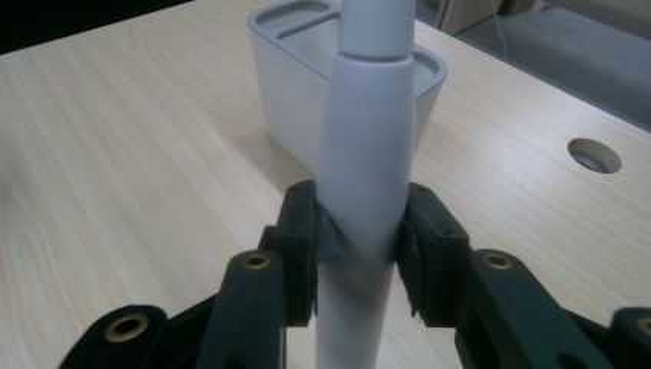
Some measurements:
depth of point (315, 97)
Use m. 0.226
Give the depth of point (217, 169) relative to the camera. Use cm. 30.5
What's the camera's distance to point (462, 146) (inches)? 13.3
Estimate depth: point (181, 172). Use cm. 30.1
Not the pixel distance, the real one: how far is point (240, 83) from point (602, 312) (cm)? 39.2
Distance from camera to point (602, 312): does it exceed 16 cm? Yes.
